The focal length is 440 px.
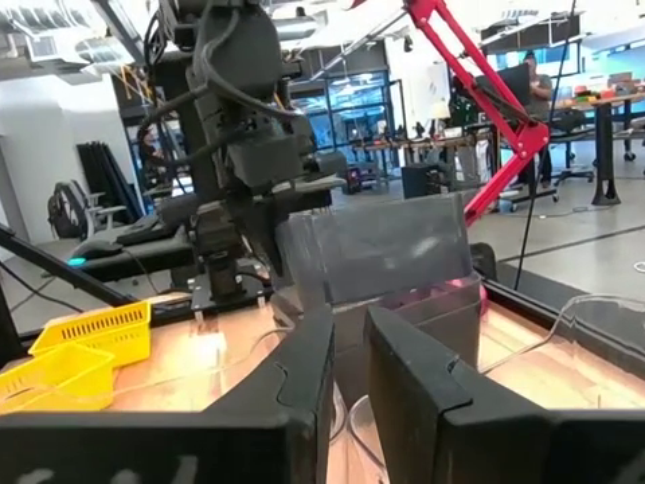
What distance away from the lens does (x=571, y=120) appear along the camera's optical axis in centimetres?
419.0

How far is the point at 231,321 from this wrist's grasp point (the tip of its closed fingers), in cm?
62.5

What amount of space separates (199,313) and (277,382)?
2.302ft

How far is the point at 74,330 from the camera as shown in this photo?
63.0cm

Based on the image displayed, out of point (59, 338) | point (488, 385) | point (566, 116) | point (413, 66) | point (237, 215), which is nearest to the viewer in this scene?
point (488, 385)

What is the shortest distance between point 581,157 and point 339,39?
9.659 ft

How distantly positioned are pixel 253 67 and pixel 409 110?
507.4 centimetres

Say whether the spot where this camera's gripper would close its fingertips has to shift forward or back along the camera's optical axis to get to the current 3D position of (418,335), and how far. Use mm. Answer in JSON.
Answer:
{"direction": "back", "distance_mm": 23}

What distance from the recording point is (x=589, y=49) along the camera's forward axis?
4712mm

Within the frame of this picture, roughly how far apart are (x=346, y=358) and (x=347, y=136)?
4.975m

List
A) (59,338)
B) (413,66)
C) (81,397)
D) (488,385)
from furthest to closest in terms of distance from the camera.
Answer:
(413,66)
(59,338)
(81,397)
(488,385)

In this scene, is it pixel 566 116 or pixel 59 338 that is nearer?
pixel 59 338

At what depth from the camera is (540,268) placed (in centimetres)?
270.4

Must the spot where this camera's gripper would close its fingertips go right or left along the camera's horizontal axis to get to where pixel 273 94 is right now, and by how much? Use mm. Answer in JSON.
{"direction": "left", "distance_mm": 47}

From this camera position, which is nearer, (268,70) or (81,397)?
(268,70)

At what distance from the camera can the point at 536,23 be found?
4.406 metres

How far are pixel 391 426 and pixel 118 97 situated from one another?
5442mm

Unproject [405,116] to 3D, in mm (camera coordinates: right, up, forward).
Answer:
(956, 1458, 5078)

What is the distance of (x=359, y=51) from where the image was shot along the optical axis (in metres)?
5.070

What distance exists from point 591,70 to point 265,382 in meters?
5.823

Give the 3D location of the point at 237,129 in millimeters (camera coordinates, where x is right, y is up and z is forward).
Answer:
(-72, 94, 365)

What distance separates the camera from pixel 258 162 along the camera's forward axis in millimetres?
346

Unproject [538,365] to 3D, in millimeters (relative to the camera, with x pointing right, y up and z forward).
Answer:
(225, -129, 457)

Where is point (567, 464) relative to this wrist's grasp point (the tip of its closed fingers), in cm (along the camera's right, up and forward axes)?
(1.3, 0.0, -7.2)

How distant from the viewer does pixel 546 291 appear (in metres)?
2.355

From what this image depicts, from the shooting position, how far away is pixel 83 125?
184.16 inches

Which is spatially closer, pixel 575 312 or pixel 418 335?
pixel 418 335
